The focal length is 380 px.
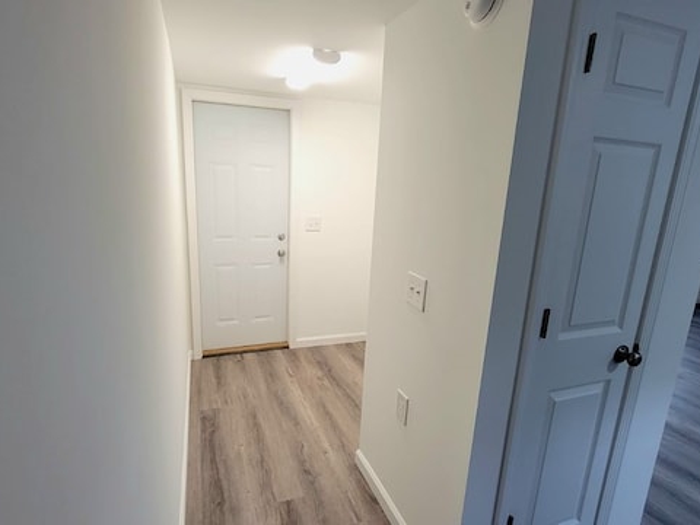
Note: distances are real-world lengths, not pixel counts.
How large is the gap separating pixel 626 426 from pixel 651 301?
51 cm

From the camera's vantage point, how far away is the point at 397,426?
67.9 inches

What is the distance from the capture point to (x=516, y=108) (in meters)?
1.06

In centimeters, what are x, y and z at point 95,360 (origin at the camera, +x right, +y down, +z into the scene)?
(-37, 14, 52)

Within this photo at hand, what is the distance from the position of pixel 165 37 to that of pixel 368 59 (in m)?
1.04

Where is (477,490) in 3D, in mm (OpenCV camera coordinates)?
(426, 769, 1305)

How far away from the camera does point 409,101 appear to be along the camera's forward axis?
5.00ft

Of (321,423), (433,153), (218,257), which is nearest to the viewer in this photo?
(433,153)

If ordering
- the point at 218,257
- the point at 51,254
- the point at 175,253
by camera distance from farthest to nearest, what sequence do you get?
the point at 218,257 → the point at 175,253 → the point at 51,254

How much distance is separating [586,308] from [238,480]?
1.78 m

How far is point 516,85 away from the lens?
1.05 meters

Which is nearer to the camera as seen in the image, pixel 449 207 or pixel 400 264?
pixel 449 207

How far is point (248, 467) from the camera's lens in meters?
2.01

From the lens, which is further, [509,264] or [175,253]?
[175,253]

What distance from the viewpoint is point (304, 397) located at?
269 cm

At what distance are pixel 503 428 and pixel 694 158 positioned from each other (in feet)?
3.68

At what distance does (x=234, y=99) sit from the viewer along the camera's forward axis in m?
2.83

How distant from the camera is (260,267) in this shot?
3.25 m

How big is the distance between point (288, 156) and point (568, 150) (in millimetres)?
2338

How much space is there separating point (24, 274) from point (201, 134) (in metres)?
2.86

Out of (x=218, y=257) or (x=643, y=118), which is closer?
(x=643, y=118)

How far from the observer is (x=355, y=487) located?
1.94 metres

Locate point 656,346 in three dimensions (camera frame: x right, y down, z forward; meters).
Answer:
(1.16, 0.32, 1.52)
